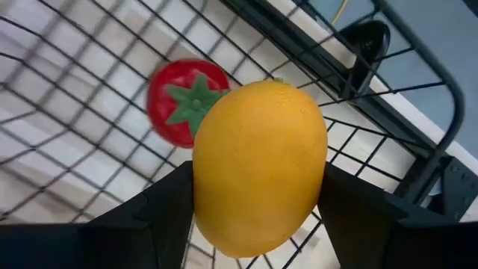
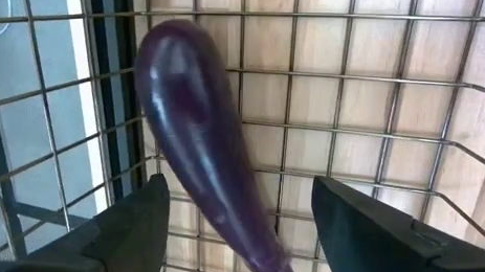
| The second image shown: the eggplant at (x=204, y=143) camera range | 15.8 centimeters |
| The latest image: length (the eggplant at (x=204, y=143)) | 12.6 centimeters |
